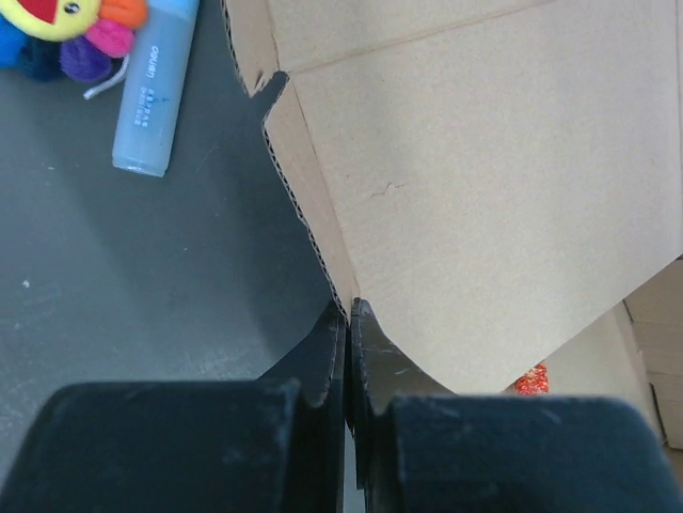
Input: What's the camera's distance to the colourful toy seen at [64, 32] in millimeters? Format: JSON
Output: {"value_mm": 168}
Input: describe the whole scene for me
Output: A dark two-finger gripper is at the edge of a brown cardboard flap over a dark grey surface. A light blue tube and part of a multicoloured plush toy with a yellow face are at the top left. Something red and textured shows from under the cardboard at the lower right.
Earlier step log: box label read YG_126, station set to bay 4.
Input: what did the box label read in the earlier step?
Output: The box label read YG_126.
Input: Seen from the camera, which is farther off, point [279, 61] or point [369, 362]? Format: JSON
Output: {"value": "point [279, 61]"}
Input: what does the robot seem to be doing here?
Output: gripping a cardboard flap, maybe opening or closing a box
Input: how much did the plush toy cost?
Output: can't tell from a photo
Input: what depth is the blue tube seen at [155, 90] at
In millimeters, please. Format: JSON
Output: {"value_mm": 185}
